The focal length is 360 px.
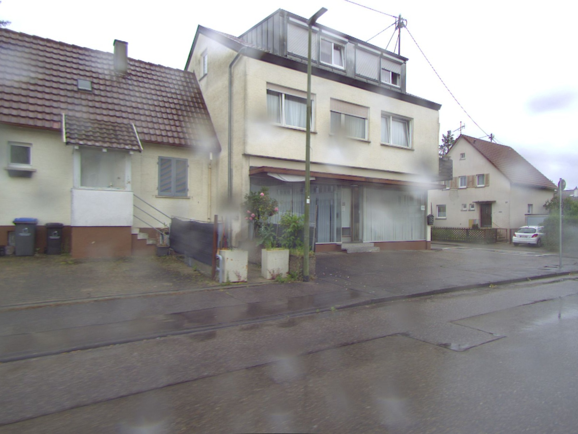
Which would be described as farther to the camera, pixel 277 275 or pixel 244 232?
pixel 244 232

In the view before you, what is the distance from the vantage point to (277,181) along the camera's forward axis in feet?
43.1

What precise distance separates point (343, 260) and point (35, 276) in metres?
8.09

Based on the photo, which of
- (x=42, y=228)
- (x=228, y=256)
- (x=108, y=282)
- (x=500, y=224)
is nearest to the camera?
(x=108, y=282)

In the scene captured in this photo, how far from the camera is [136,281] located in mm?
7570

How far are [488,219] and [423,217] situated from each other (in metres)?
19.7

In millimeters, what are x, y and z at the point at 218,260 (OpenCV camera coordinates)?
(-1605, 955, 8016)

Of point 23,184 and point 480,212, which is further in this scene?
point 480,212

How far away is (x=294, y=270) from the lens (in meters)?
8.90

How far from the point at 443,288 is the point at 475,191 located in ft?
96.6

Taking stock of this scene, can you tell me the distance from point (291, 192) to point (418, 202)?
7.52 metres

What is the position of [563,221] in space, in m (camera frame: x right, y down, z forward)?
(19.04, 0.33, 25.18)

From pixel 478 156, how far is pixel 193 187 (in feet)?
98.4

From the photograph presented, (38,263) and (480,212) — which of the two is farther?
(480,212)

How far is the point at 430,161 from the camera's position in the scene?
17.2 m

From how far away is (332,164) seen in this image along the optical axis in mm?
14098

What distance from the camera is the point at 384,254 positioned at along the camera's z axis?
1340cm

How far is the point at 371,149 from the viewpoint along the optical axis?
14983 mm

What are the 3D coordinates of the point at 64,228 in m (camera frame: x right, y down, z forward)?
(-7.02, 0.35, 10.92)

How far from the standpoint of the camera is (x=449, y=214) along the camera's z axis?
3626 centimetres

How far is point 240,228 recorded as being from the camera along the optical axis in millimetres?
11878

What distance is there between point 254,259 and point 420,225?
10268mm

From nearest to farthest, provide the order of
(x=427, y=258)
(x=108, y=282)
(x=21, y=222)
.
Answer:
(x=108, y=282)
(x=21, y=222)
(x=427, y=258)
